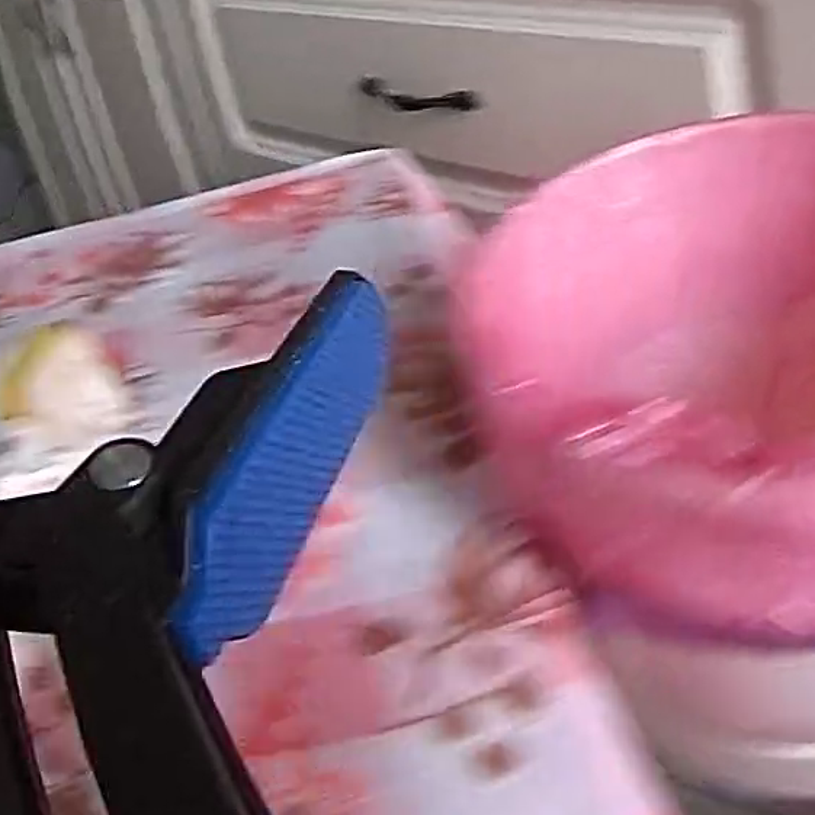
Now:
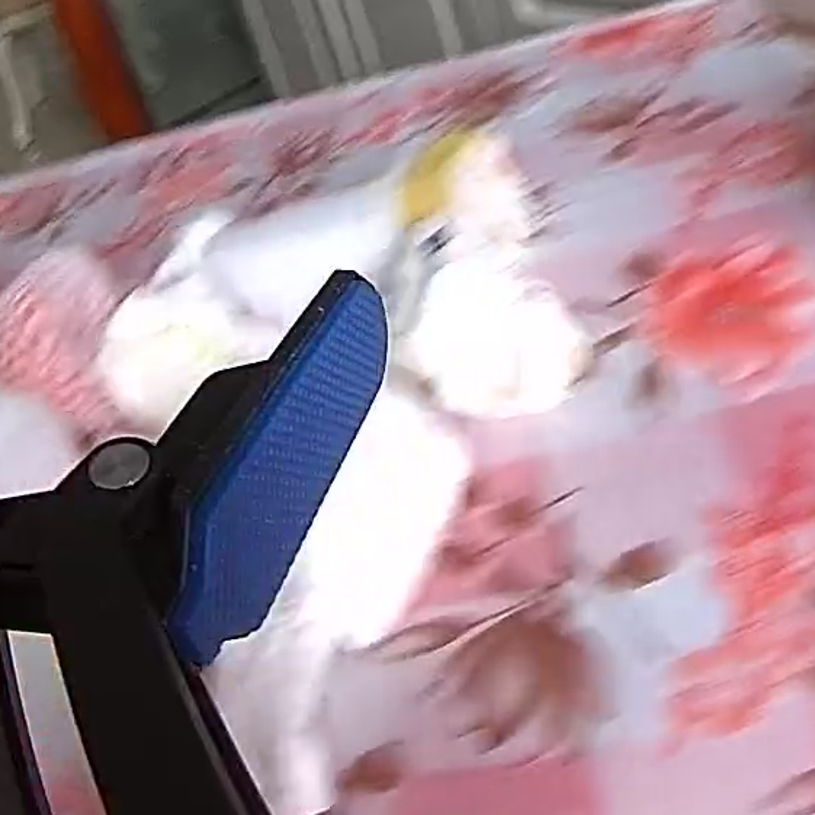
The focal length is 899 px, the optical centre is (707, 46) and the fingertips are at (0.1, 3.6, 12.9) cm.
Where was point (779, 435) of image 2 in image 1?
[278, 663]
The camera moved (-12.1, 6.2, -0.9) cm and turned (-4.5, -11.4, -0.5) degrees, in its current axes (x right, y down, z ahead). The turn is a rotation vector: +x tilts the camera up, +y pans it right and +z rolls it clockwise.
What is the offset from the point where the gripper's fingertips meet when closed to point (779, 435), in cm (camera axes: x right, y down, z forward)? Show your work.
In image 1: (278, 663)
Lens distortion: too large to triangulate
Depth ~ 27.1 cm
Right of the camera ~ 2.3 cm
Down from the camera ~ 12.6 cm
Offset = (right, down, depth) - fingertips = (2.3, 12.6, 27.1) - (0.1, 3.6, 12.9) = (2.2, 9.0, 14.2) cm
Would closing now pinch that exact spot? no
